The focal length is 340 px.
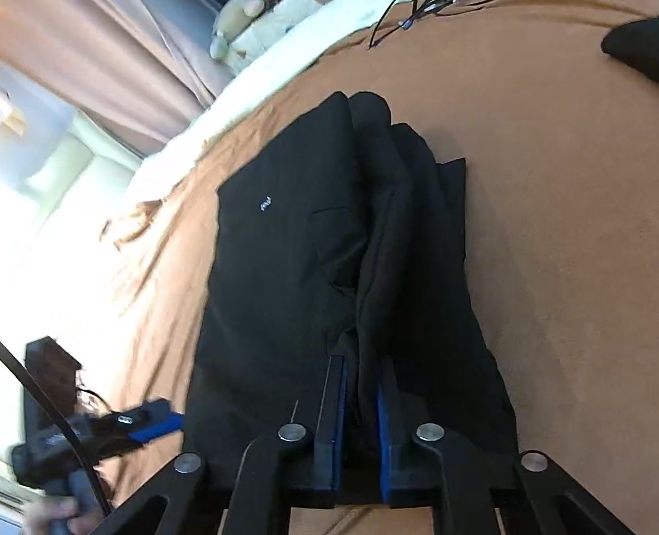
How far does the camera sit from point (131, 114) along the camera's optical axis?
1.606m

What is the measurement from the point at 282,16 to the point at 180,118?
76.7 centimetres

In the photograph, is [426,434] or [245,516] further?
[426,434]

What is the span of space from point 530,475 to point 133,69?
2042 millimetres

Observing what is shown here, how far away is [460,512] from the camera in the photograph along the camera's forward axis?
0.171 ft

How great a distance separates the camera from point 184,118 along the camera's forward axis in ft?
5.521

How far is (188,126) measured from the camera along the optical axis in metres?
1.730

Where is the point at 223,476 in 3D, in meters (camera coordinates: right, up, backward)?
(-0.027, -0.050, -0.071)

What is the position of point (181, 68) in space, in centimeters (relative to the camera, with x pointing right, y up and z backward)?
(-76.5, 100.7, -144.0)

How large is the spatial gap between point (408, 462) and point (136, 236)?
1.289 m

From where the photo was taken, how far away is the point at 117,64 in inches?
53.04

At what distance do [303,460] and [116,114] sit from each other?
2157 millimetres

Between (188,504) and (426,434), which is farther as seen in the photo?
(426,434)

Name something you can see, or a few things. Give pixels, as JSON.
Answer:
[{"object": "black fabric garment", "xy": [320, 260]}]

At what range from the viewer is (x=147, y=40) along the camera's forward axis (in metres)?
1.277

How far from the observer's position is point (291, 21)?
1.420 meters

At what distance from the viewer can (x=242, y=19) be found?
139.9 cm
